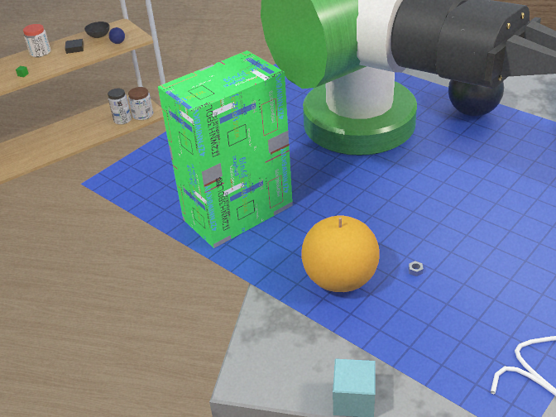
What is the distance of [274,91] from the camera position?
66.6 cm

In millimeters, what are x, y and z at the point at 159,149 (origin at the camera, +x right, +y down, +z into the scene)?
(-147, -73, 867)

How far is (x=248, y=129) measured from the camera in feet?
2.194

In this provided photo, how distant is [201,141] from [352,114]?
9.84 inches

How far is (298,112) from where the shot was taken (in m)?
0.915

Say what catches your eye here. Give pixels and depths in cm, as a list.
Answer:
- box (229, 145): 66.3 cm
- cube (354, 388): 54.1 cm

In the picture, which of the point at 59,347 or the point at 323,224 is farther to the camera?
the point at 59,347

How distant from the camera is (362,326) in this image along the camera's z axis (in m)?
0.630

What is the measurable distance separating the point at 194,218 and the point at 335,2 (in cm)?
26.3

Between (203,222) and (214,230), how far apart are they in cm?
1.5

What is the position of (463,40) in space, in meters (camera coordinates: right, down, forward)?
(0.150, -0.136, 0.565)

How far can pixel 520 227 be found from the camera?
28.25 inches

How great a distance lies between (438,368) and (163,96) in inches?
13.64

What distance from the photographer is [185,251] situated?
6.883 feet

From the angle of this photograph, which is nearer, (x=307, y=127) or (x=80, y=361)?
(x=307, y=127)

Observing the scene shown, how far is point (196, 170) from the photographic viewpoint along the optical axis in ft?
2.185

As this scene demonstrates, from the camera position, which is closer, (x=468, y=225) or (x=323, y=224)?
(x=323, y=224)

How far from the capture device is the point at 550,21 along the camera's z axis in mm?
2470
